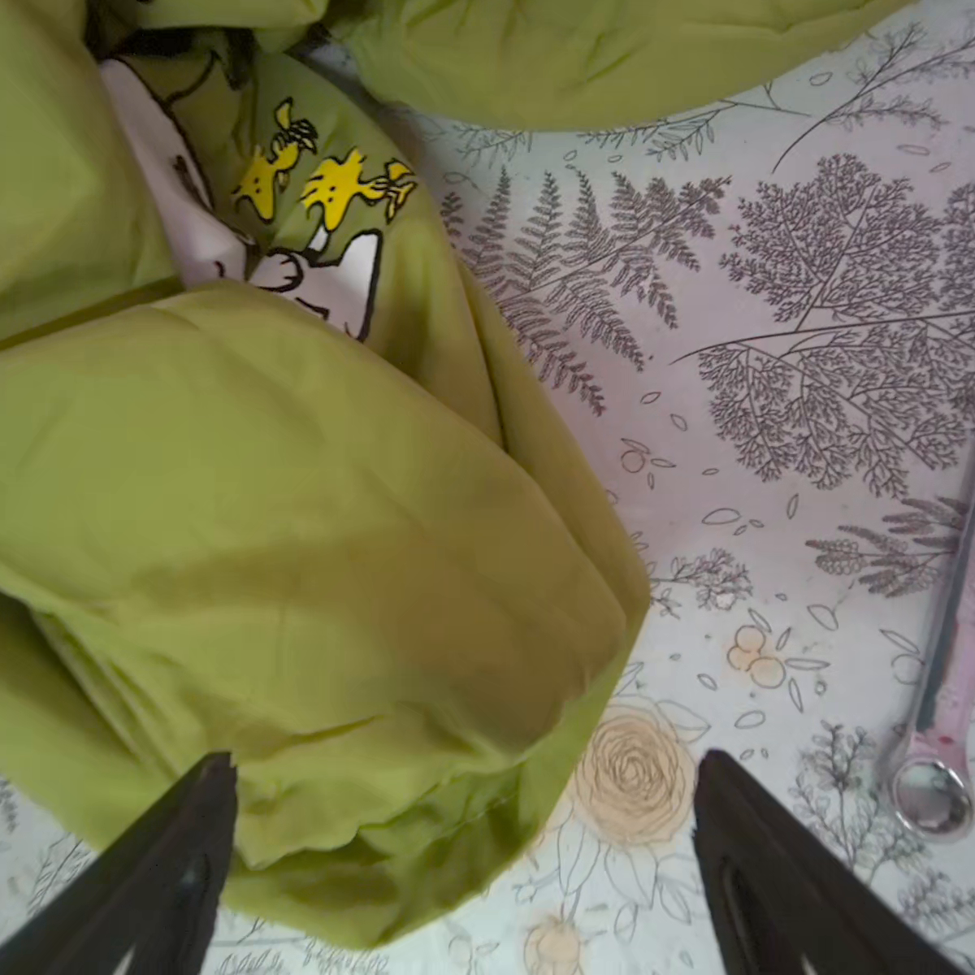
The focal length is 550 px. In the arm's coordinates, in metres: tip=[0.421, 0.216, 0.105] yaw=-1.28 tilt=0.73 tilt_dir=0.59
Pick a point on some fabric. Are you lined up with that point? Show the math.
Fabric: pixel (233, 516)
Going straight down, the gripper lands at: (492, 748)
Offset right in the image ≈ -0.069 m
Offset up in the image ≈ 0.051 m
Image right, in the arm's axes = (cos(yaw), sin(yaw)) = (cos(-1.28), sin(-1.28)) = (0.287, -0.958)
Image up, in the arm's axes = (-sin(yaw), cos(yaw)) = (0.958, 0.287)
Move = offset right · image right + offset up · image up = -0.069 · (0.287, -0.958) + 0.051 · (0.958, 0.287) = (0.029, 0.081) m
Goal = tip + move = (0.421, 0.216) + (0.029, 0.081) = (0.450, 0.297) m
Length of the move = √(0.029² + 0.081²) = 0.086 m
Lined up (within 0.02 m)? 0.086 ≥ 0.02, so no
